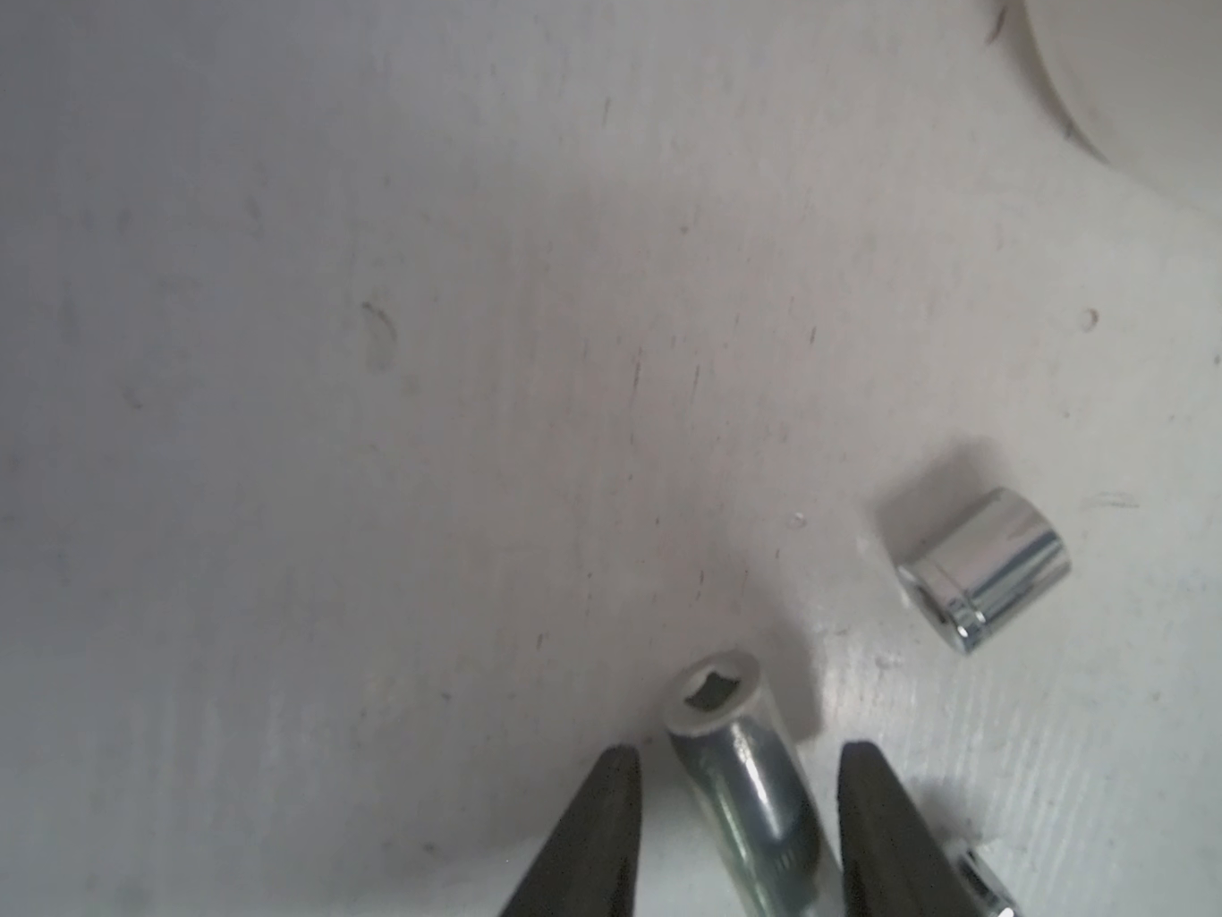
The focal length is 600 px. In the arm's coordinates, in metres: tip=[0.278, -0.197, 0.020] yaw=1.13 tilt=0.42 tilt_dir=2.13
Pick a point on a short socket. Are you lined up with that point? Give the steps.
Short socket: at (982, 570)
Going straight down, the gripper lands at: (698, 749)
Offset right in the picture ≈ 0.046 m
Offset up in the picture ≈ 0.025 m
Picture right, in the arm's axes = (cos(yaw), sin(yaw)) = (cos(1.13), sin(1.13)) = (0.427, 0.904)
Picture up, in the arm's axes = (-sin(yaw), cos(yaw)) = (-0.904, 0.427)
Move = offset right × picture right + offset up × picture up = 0.046 × (0.427, 0.904) + 0.025 × (-0.904, 0.427) = (-0.003, 0.052) m
New position = tip + move = (0.278, -0.197) + (-0.003, 0.052) = (0.275, -0.145) m
Length of the move = √((-0.003)² + 0.052²) = 0.052 m
Lined up (within 0.02 m)? 0.052 ≥ 0.02, so no
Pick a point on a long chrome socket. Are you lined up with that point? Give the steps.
Long chrome socket: at (736, 762)
Going straight down, the gripper lands at: (698, 749)
Offset right in the picture ≈ 0.004 m
Offset up in the picture ≈ 0.002 m
Picture right, in the arm's axes = (cos(yaw), sin(yaw)) = (cos(1.13), sin(1.13)) = (0.427, 0.904)
Picture up, in the arm's axes = (-sin(yaw), cos(yaw)) = (-0.904, 0.427)
Move = offset right × picture right + offset up × picture up = 0.004 × (0.427, 0.904) + 0.002 × (-0.904, 0.427) = (0.000, 0.004) m
New position = tip + move = (0.278, -0.197) + (0.000, 0.004) = (0.278, -0.193) m
Length of the move = √(0.000² + 0.004²) = 0.004 m
Lined up (within 0.02 m)? 0.004 < 0.02, so yes
